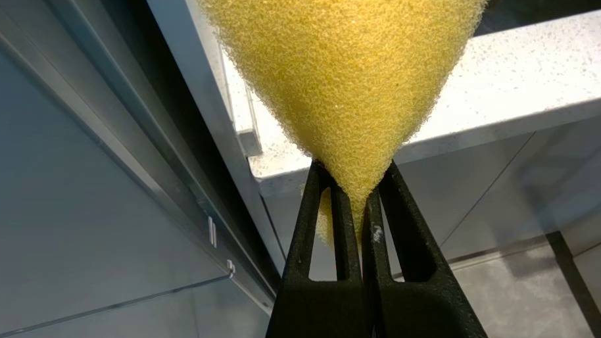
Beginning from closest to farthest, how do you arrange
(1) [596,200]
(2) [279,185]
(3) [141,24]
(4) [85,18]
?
(4) [85,18]
(3) [141,24]
(2) [279,185]
(1) [596,200]

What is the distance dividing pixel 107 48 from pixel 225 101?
0.092 metres

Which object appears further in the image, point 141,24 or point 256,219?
point 256,219

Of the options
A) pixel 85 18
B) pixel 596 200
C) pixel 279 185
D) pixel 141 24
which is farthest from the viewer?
pixel 596 200

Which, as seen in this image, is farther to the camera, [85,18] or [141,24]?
[141,24]

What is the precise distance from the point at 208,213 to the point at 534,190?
49.9cm

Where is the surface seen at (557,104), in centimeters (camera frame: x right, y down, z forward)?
(23.7, -5.9, 38.3)

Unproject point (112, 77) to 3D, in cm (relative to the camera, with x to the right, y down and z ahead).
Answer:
(-9.0, -4.4, 20.9)

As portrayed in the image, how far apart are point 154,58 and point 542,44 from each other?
0.368m

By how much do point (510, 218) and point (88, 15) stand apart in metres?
0.750

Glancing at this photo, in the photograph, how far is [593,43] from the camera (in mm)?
412

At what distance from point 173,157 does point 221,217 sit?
109 millimetres

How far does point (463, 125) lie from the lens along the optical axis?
378 mm

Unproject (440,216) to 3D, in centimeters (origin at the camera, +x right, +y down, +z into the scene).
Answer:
(21.2, 7.2, 63.9)

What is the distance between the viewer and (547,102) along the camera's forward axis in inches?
15.14

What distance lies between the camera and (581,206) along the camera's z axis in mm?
790

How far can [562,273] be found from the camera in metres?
1.055

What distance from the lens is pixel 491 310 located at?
104.0 cm

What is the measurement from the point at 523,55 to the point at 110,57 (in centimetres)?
37.5

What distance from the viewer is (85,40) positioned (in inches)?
7.36

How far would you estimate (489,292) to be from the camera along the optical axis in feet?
3.465

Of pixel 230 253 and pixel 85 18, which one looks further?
pixel 230 253

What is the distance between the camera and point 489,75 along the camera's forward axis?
400 mm
